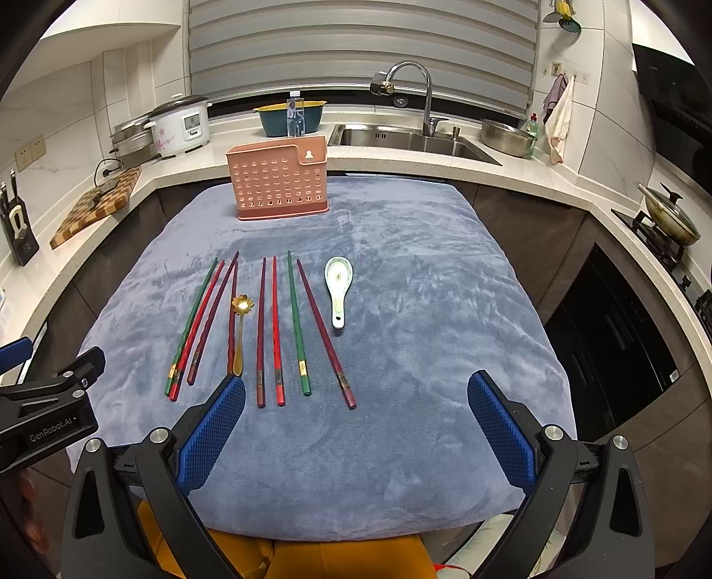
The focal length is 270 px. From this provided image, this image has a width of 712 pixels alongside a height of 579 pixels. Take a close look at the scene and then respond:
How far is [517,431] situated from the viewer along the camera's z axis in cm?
6.9

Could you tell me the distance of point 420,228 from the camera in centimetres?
47.7

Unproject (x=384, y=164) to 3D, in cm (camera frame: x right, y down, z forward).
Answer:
(7.1, -36.0, 67.5)

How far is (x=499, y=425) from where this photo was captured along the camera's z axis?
8.0cm

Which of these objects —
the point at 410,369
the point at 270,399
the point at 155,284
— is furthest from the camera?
the point at 155,284

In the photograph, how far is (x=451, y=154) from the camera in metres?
1.043

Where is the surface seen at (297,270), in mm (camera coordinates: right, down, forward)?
(-88, -42, 395)

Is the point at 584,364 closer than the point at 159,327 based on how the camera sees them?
No

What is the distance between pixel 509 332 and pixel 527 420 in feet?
0.915

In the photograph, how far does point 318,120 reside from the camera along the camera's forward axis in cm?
86.7

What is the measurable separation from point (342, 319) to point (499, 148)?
1.100 m

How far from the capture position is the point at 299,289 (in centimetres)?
36.7

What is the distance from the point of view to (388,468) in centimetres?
21.1

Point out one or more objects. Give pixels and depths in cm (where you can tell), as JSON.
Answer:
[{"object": "white ceramic spoon", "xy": [339, 285], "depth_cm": 36.6}, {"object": "blue-grey cloth", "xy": [436, 312], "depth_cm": 33.9}, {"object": "pink perforated utensil holder", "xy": [279, 183], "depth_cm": 46.5}, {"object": "gold flower-bowl spoon", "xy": [240, 330], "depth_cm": 31.5}, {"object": "pan", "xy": [670, 218]}]

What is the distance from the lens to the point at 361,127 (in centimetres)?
103.2

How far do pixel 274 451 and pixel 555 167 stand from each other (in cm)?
135.6

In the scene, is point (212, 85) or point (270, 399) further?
point (212, 85)

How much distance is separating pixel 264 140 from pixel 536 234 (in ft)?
3.433
